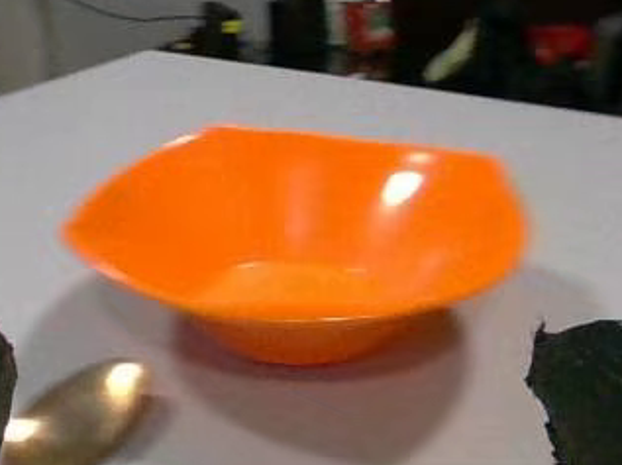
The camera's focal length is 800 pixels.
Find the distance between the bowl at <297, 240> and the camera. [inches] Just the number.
16
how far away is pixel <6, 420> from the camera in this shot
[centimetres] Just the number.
10
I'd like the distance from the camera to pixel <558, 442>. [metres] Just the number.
0.10
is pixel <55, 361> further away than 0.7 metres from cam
No.
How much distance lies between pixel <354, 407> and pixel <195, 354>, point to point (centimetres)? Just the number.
7
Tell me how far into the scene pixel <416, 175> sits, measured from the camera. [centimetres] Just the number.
40
